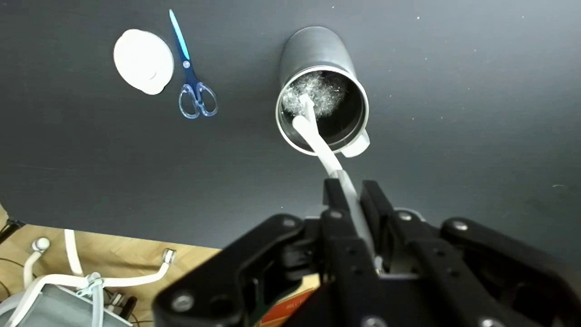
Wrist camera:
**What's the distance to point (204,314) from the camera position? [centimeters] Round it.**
8 cm.

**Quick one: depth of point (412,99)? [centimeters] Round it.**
53 cm.

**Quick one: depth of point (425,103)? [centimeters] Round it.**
53 cm.

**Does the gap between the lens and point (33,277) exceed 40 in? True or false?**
True.

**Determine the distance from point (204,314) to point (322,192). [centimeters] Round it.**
54 cm.

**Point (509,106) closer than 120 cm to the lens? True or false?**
True.

